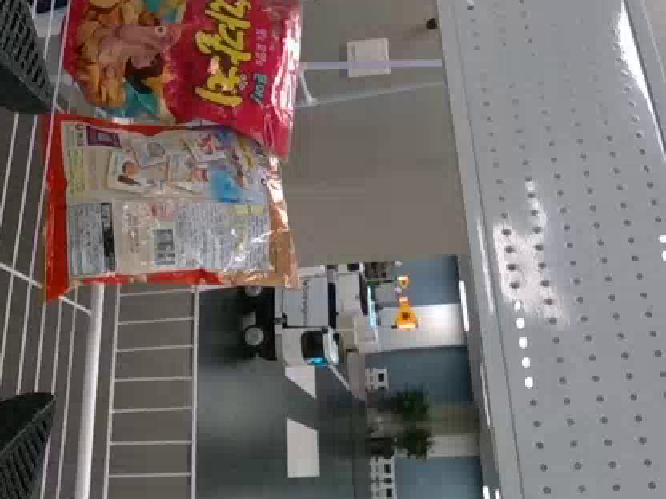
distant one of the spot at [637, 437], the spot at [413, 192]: the spot at [413, 192]
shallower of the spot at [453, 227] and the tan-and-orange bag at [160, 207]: the tan-and-orange bag at [160, 207]
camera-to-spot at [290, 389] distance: 6.288 m
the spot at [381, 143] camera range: 1.730 m
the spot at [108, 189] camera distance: 0.504 m
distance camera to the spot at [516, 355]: 0.516 m
